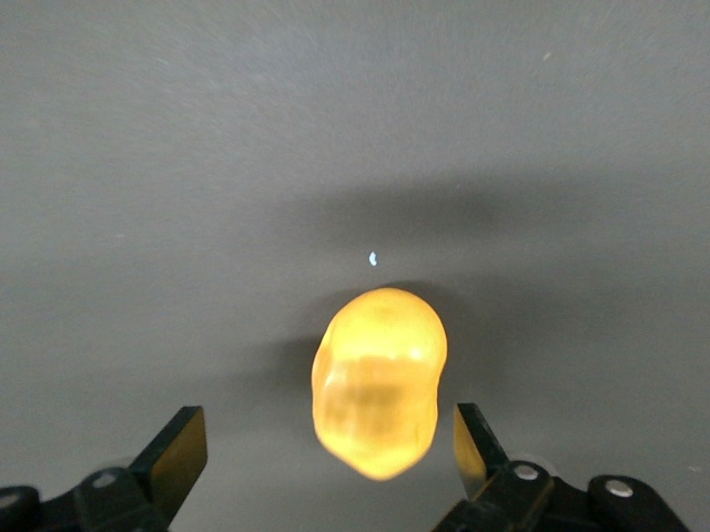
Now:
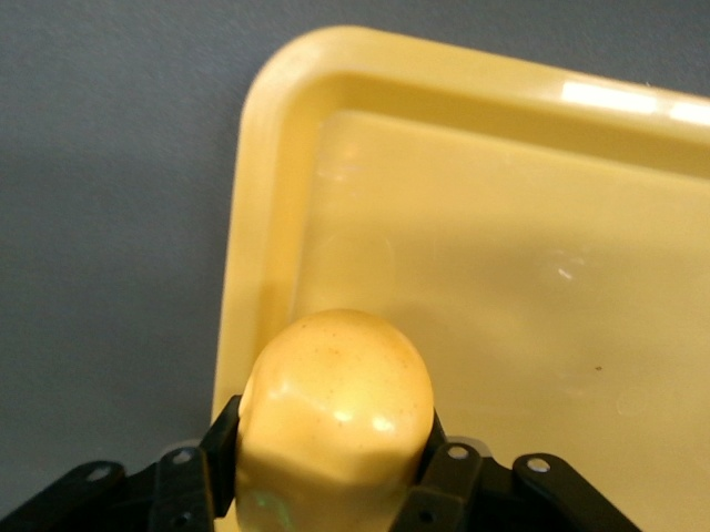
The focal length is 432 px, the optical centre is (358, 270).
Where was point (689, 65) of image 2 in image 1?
out of view
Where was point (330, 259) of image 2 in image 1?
out of view
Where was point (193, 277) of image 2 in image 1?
out of view
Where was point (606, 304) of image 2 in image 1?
out of view
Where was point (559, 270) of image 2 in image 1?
out of view
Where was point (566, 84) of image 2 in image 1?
out of view
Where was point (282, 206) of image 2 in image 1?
out of view
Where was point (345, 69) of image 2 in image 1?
out of view
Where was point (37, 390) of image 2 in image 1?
[670, 402]
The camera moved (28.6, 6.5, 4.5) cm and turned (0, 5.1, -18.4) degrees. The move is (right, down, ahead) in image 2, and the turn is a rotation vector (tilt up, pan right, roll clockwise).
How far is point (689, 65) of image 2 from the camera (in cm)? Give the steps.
In image 1: out of view, so can't triangulate
Depth by eye ≈ 17.2 cm
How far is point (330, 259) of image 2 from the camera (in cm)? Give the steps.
In image 1: out of view, so can't triangulate
Depth by eye ≈ 18.9 cm
